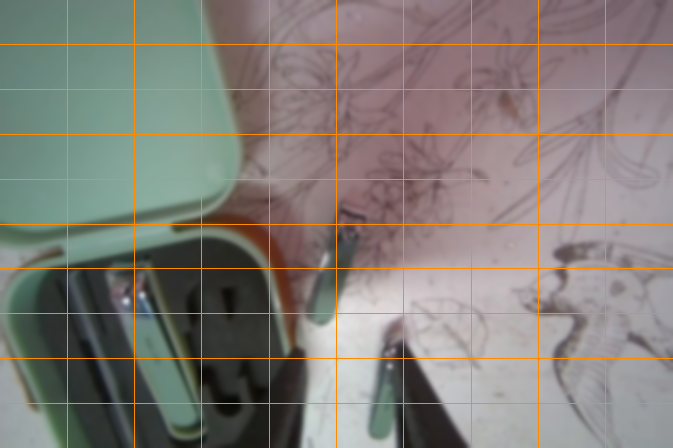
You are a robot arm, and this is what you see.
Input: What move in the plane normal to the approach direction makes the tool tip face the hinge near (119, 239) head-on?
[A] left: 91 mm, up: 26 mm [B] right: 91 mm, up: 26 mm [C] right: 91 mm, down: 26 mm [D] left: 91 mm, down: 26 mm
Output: [A] left: 91 mm, up: 26 mm
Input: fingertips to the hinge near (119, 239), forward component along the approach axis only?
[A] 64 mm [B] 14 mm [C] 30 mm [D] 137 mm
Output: [C] 30 mm
